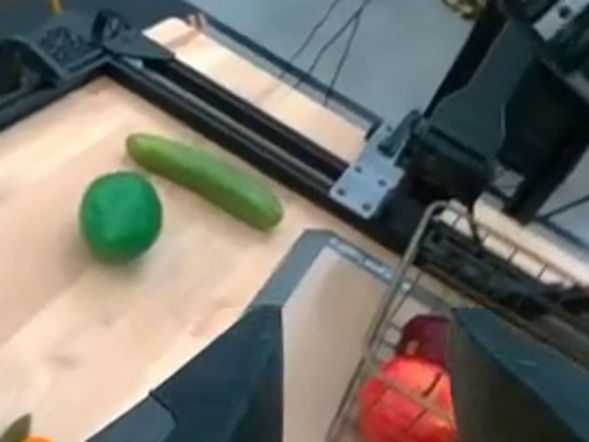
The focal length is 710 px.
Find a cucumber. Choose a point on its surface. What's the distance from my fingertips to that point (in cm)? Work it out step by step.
Where the fingertips would meet: pixel (364, 342), depth ~ 11.0 cm
Cucumber: pixel (183, 163), depth ~ 67.8 cm
Forward = object depth - fingertip depth = 67.8 - 11.0 = 56.8 cm
Right of the fingertips ~ -11.9 cm
Down from the fingertips ~ -7.0 cm
Straight-line distance = sqrt(forward**2 + right**2 + down**2) = sqrt(56.8**2 + (-11.9)**2 + (-7.0)**2) = 58.5 cm
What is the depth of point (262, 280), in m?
0.64
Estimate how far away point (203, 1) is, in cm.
276.0
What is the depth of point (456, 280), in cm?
72.4
